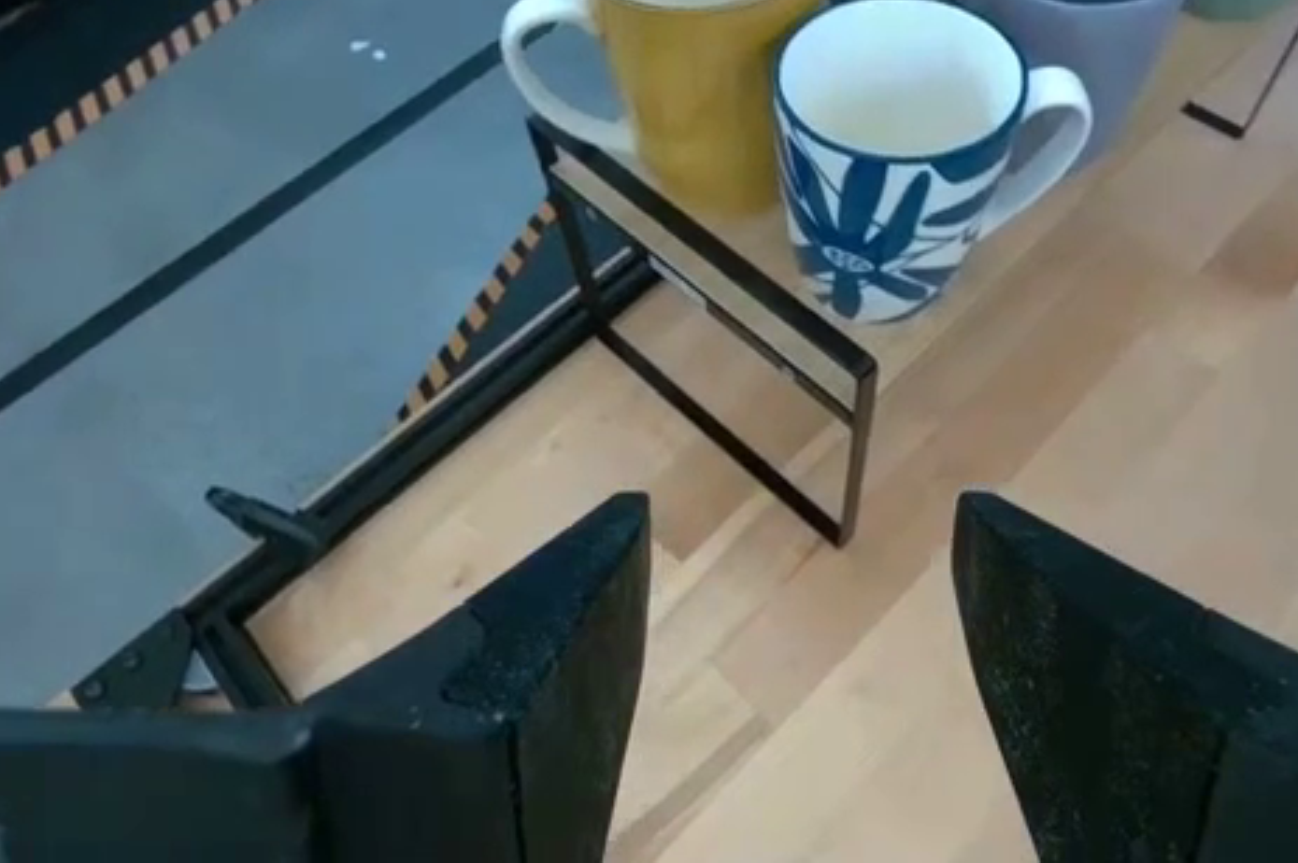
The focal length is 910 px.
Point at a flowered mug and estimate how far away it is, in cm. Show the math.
Location: (909, 91)
Edges: (791, 235), (1001, 34)
Size in pixels = sqrt((1001 - 791)^2 + (235 - 34)^2) = 291 px
Physical size: about 10.0 cm
Depth = focal length * physical size / size in pixels = 910 * 10.0 / 291 = 31.3 cm
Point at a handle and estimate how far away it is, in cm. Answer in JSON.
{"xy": [553, 7], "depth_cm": 34.7}
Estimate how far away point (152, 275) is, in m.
1.689
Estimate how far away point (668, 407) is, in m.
0.540
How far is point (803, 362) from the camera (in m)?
0.359
